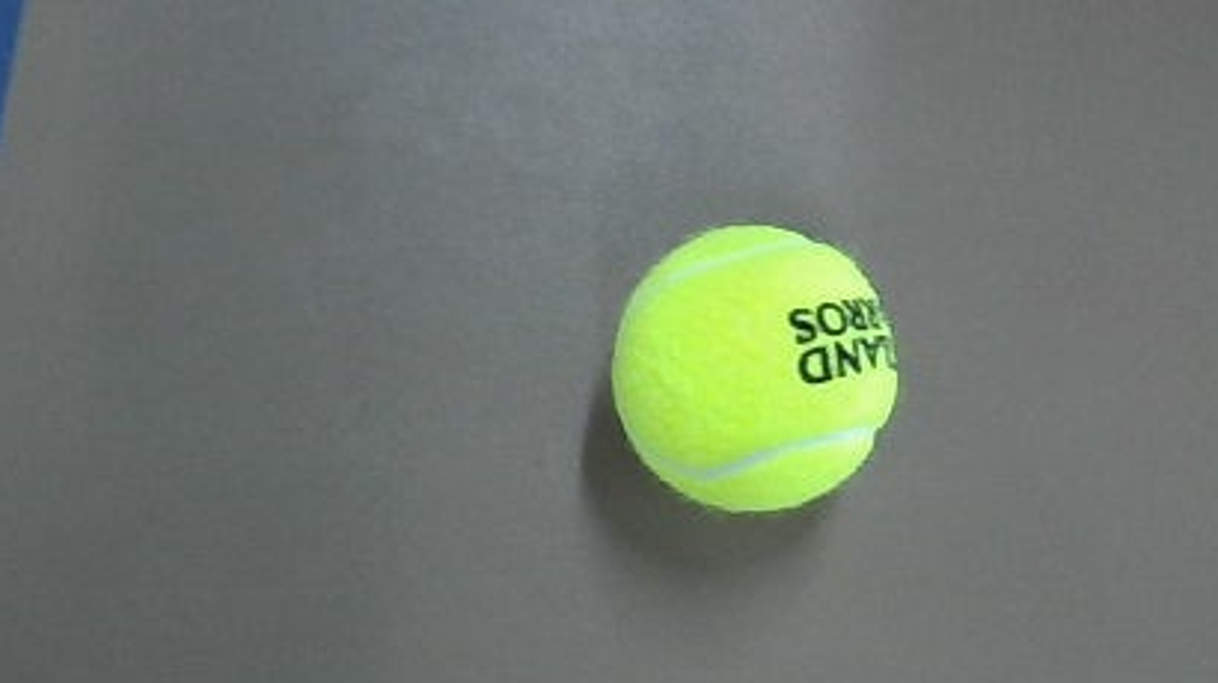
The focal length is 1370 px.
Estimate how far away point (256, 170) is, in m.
0.345
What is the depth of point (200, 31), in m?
0.350
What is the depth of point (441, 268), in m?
0.345
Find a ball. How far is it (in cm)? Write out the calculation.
Position in the image: (753, 360)
Endpoints: (613, 369), (895, 369)
Span in pixels = 895 − 613 = 282 px
True span ≈ 6.2 cm
Depth = focal length × true span / span in pixels = 1370 × 6.2 / 282 = 30.1 cm
